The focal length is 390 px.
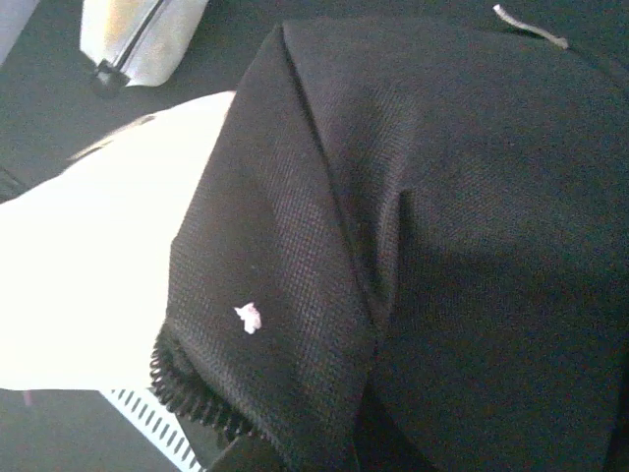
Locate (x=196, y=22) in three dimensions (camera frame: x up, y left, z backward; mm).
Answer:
(259, 138, -459)

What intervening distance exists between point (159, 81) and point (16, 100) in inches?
10.41

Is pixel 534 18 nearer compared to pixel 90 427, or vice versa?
pixel 534 18

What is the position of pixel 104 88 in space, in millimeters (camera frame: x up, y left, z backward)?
(161, 223, -413)

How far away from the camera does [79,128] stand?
505 mm

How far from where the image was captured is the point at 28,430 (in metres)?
0.45

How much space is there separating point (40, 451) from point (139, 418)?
0.454 ft

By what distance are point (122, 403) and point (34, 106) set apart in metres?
0.43

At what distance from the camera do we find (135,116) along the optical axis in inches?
18.87

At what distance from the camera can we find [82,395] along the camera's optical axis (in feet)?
1.42

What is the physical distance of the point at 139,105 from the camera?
480mm

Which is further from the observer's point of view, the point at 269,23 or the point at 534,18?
the point at 269,23

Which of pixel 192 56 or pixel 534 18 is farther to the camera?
pixel 192 56

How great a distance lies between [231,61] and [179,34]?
0.224ft

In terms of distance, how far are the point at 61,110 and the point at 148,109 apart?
147 mm

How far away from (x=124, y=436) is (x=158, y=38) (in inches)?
17.41

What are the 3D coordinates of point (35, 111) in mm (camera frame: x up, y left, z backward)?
(176, 386, -534)

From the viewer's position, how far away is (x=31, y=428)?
0.45m

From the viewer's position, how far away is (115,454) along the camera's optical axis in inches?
16.15

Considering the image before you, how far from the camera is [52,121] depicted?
521 millimetres

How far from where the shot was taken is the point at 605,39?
13.25 inches
